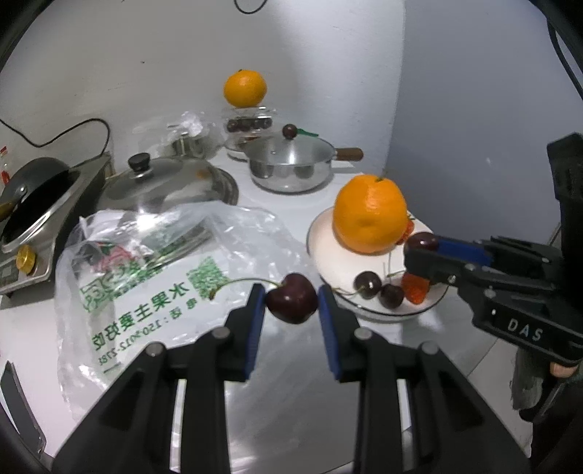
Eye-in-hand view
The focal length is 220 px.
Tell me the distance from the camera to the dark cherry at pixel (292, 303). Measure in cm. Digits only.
10.9
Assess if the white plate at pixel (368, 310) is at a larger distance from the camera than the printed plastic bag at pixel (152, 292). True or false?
false
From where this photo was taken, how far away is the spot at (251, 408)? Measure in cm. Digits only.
14.5
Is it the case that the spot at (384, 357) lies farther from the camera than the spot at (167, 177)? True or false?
false
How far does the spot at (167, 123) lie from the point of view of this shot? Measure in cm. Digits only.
48.7
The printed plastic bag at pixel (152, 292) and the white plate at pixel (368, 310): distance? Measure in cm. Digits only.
24.1
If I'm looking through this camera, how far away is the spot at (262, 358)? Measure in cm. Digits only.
18.2
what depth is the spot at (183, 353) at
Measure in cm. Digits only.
6.8
